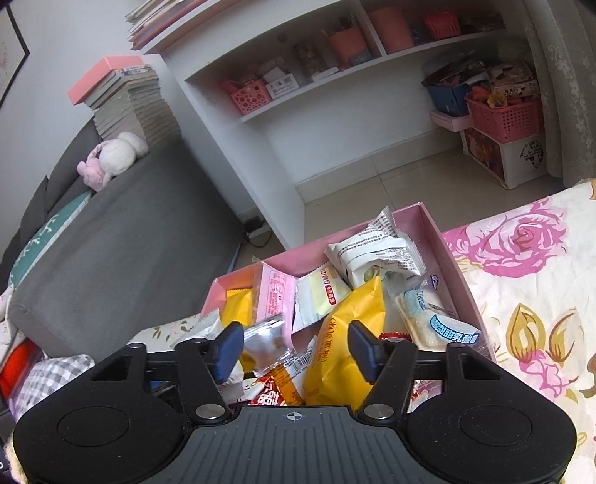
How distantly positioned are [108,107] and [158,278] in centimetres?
56.8

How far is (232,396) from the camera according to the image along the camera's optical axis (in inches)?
7.00

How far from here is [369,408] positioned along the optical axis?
0.06 m

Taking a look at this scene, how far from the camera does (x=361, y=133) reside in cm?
101.0

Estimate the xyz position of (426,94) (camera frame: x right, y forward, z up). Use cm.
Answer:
(47.4, 88.9, 55.2)

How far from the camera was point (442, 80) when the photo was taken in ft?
2.44

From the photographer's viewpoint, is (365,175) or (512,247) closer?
(512,247)

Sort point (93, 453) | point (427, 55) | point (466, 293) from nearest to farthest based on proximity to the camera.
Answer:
point (93, 453), point (466, 293), point (427, 55)

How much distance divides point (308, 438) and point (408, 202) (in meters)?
0.92

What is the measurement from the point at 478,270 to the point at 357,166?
916 mm

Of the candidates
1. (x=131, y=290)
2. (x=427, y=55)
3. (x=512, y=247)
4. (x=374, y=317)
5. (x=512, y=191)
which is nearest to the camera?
(x=374, y=317)

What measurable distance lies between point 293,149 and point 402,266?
35.85 inches

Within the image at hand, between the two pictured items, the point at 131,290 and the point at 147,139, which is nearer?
the point at 131,290

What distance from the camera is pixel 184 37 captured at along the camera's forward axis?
477 mm

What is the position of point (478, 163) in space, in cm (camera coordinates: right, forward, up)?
(63.8, 84.8, 28.7)

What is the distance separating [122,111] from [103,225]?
412mm

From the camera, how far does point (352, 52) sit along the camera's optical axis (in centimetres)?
72.3

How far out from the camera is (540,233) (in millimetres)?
206

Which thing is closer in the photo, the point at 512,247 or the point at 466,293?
the point at 466,293

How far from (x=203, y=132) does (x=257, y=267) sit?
835 mm

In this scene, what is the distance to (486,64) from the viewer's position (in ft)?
1.96

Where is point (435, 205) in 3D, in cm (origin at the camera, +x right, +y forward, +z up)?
(41.8, 80.6, 11.7)

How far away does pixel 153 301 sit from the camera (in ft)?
1.97
